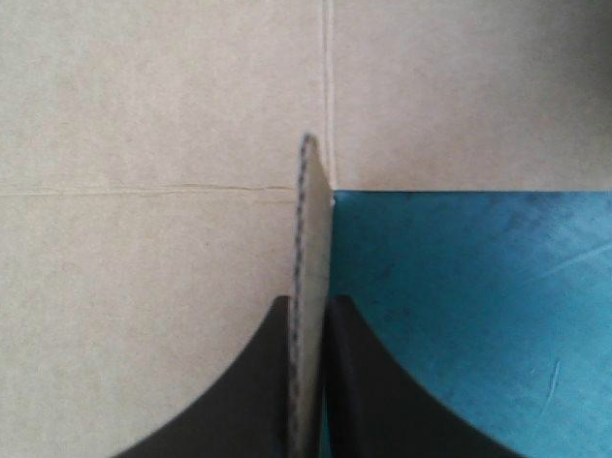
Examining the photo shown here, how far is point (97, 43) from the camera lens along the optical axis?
17.2 centimetres

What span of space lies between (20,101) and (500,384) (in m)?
0.198

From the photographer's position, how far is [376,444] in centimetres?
6.4

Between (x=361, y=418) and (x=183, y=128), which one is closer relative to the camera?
(x=361, y=418)

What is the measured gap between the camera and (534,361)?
14.0cm

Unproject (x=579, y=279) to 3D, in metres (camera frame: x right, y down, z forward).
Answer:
(0.075, 0.014, 0.133)

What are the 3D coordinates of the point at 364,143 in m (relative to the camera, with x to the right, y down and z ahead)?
(0.018, -0.026, 0.146)

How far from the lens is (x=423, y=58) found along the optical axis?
137mm

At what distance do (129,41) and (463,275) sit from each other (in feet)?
0.451

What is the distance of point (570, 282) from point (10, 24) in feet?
0.709

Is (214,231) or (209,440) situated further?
(214,231)

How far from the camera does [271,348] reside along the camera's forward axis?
93 mm

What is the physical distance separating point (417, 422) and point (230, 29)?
0.132 meters

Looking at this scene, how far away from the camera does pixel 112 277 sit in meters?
0.182

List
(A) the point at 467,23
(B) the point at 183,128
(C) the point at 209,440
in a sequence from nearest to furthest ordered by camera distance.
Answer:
(C) the point at 209,440 → (A) the point at 467,23 → (B) the point at 183,128

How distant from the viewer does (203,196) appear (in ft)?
0.544

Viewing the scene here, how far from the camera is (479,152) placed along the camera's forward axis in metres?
0.136

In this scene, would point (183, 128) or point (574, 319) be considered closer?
point (574, 319)

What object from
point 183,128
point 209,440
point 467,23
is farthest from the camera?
point 183,128

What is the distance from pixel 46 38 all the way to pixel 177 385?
139 mm

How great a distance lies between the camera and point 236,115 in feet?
0.519

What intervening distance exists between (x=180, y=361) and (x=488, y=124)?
13.1 cm

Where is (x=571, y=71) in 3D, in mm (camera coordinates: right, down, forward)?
(70, -42, 126)
